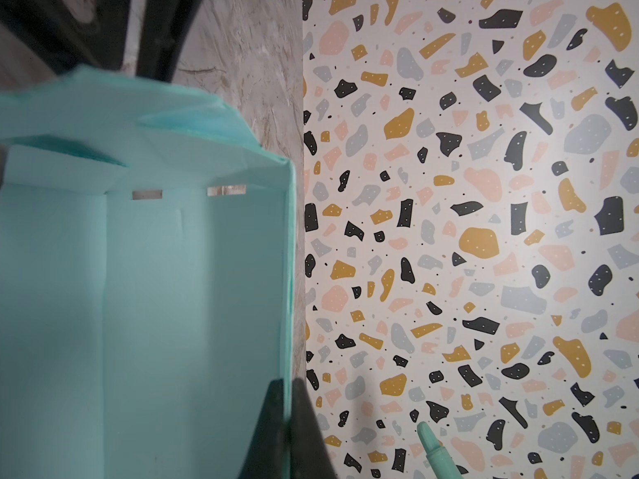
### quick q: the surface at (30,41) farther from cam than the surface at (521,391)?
No.

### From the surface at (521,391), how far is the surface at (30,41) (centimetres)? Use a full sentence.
The surface at (521,391) and the surface at (30,41) are 74.9 centimeters apart.

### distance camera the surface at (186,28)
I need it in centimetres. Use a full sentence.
The distance between the lens and the surface at (186,28) is 7.0 centimeters.

